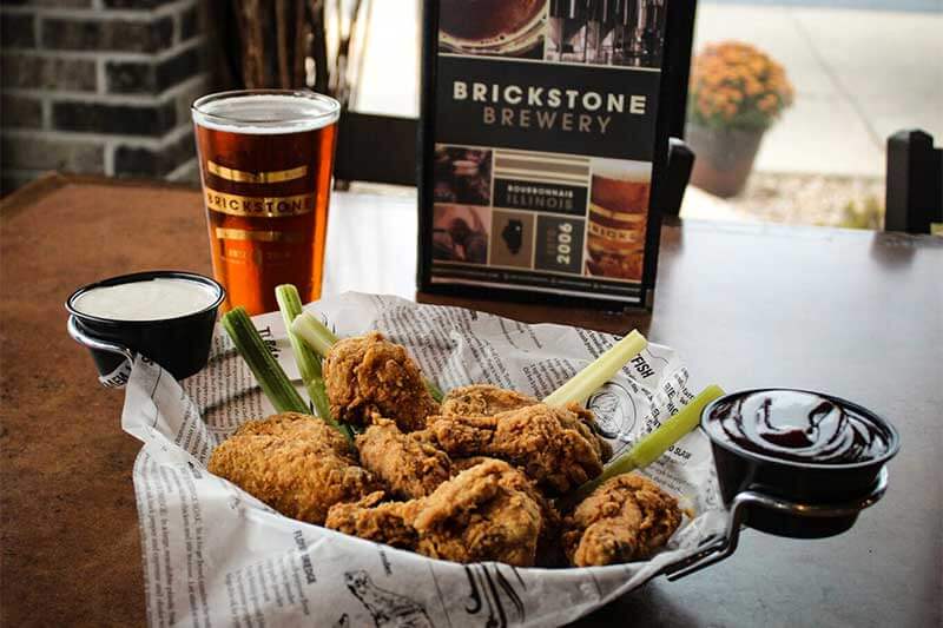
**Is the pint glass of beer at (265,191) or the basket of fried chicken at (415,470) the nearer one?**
The basket of fried chicken.

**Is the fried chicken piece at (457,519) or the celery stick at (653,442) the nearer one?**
The fried chicken piece.

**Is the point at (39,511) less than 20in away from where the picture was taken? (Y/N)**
N.

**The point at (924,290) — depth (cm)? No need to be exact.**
Approx. 116cm.

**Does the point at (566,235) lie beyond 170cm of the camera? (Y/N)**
N.

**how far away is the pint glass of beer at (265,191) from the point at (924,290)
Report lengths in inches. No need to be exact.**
Approx. 18in.

